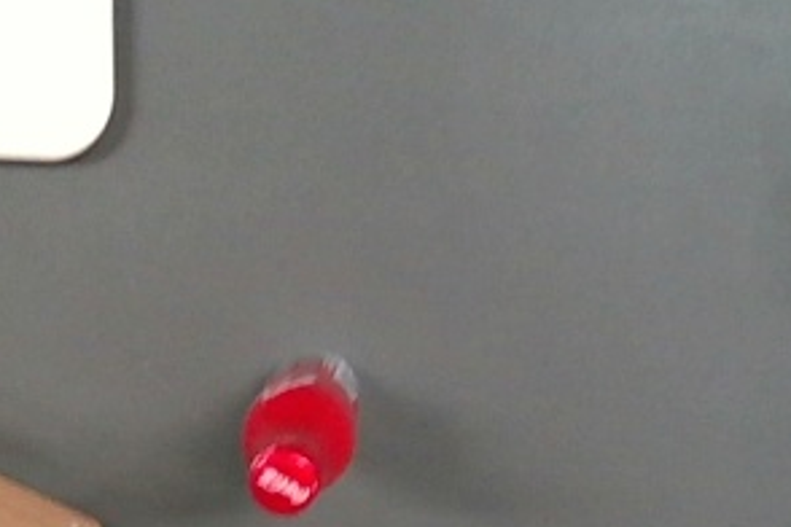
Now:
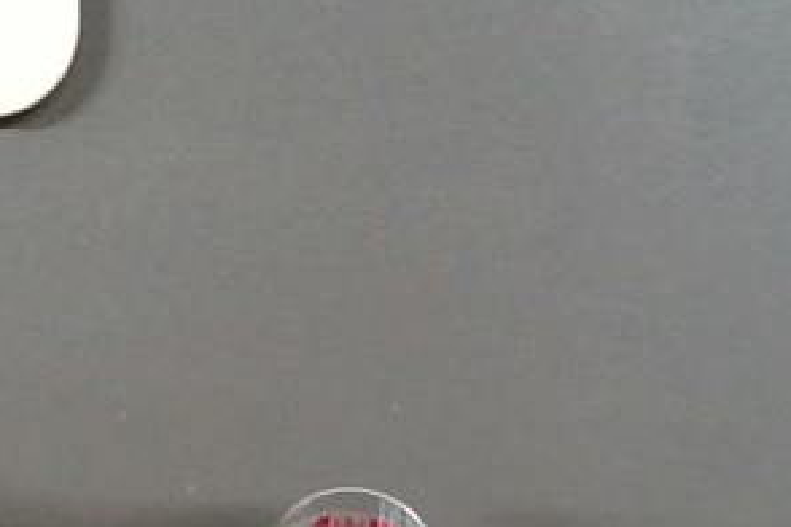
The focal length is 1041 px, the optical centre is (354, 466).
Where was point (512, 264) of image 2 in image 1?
[415, 251]
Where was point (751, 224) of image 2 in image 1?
[578, 219]
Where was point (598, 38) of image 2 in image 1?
[466, 95]
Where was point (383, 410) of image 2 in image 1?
[329, 355]
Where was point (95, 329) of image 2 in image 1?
[126, 303]
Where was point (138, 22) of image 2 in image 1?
[153, 91]
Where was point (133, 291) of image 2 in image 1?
[152, 276]
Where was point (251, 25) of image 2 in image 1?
[230, 92]
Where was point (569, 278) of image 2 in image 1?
[454, 259]
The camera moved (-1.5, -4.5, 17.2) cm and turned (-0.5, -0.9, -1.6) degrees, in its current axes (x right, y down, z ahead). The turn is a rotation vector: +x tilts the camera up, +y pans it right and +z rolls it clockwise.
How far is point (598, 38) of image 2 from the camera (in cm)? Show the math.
Match in image 1: (466, 95)
Lens distortion: small
Without the rotation = (466, 95) rotated by (0.5, 0.9, 1.6) degrees = (493, 88)
Disparity in x = 493 - 598 = -105 px
Pixels from centre = 493 - 354 = 139 px
Depth = (focal length * move right - pixels from centre * move ahead) / disparity = (1041 * (-1.5) - 139 * 17.2) / (-105) = (-1561.5 - 2390.8) / (-105) = -3952.3 / (-105) = 37.6 cm
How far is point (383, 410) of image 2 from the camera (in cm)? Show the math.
Match in image 1: (329, 355)
Lens distortion: small
Without the rotation = (329, 355) rotated by (0.5, 0.9, 1.6) degrees = (349, 345)
Disparity in y = 345 - 410 = -65 px
Pixels from centre = 345 - 466 = -121 px
Depth = (focal length * move down - pixels from centre * move ahead) / disparity = (1041 * (-4.5) - (-121) * 17.2) / (-65) = (-4684.5 - (-2081.2)) / (-65) = -2603.3 / (-65) = 40.1 cm
